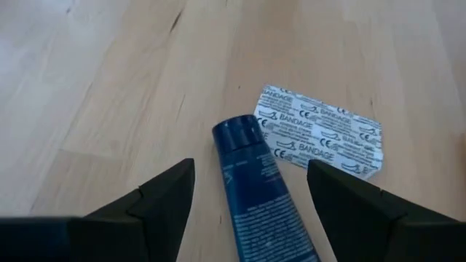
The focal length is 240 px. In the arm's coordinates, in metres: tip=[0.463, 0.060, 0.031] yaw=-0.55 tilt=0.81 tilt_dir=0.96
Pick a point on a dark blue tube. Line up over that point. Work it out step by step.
Dark blue tube: pixel (272, 239)
Going straight down, the gripper lands at: (249, 179)
Gap right in the picture ≈ 0.012 m
Gap up in the picture ≈ -0.029 m
Picture right, in the arm's axes = (cos(yaw), sin(yaw)) = (cos(-0.55), sin(-0.55)) = (0.853, -0.523)
Picture up, in the arm's axes = (-sin(yaw), cos(yaw)) = (0.523, 0.853)
Move = gap right × picture right + gap up × picture up = 0.012 × (0.853, -0.523) + (-0.029) × (0.523, 0.853) = (-0.005, -0.031) m
Target = tip + move = (0.463, 0.060) + (-0.005, -0.031) = (0.458, 0.029) m
Distance to move = √((-0.005)² + (-0.031)²) = 0.031 m
Lined up before moving (within 0.02 m)? 0.031 ≥ 0.02, so no
